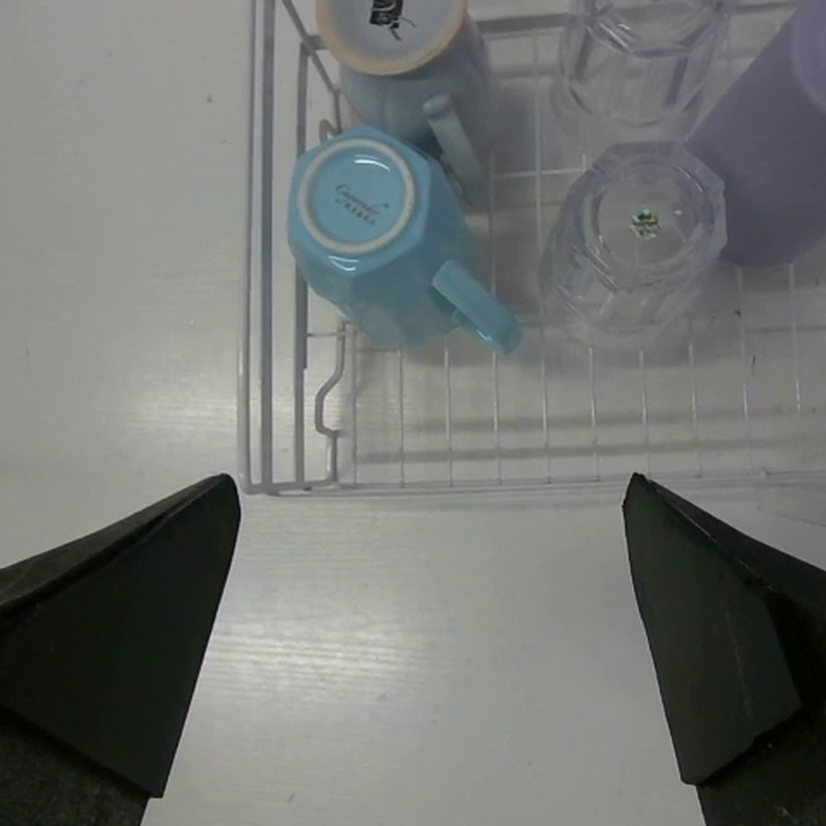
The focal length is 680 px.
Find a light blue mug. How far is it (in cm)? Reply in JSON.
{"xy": [378, 232], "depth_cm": 26.7}
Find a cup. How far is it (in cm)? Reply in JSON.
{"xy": [413, 56], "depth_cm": 28.6}
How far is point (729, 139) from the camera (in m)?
0.281
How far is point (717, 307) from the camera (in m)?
0.402
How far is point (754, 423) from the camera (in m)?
0.396
